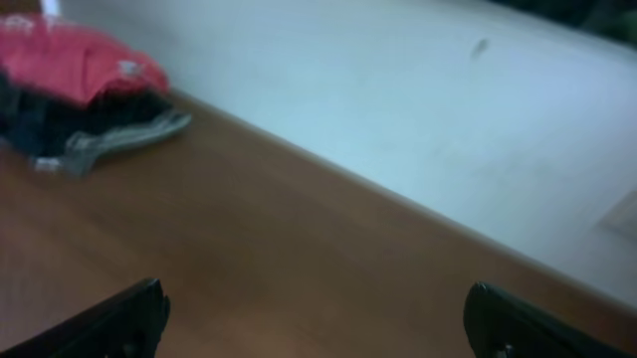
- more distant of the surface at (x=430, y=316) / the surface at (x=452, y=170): surface at (x=452, y=170)
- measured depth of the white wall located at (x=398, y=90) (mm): 623
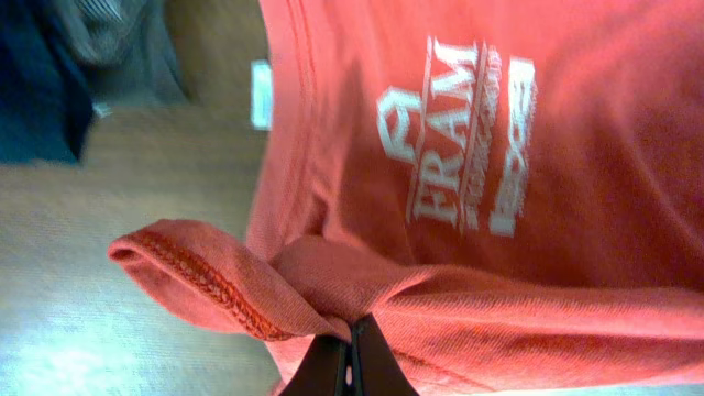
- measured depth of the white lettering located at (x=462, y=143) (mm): 204
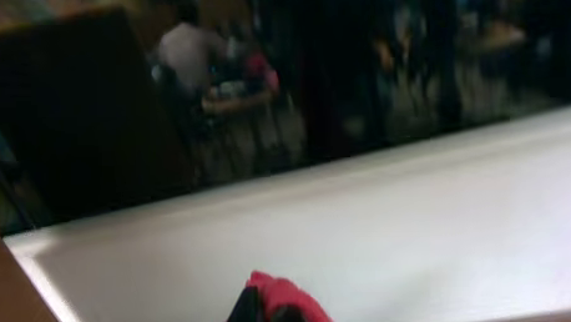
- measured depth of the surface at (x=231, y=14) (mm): 638
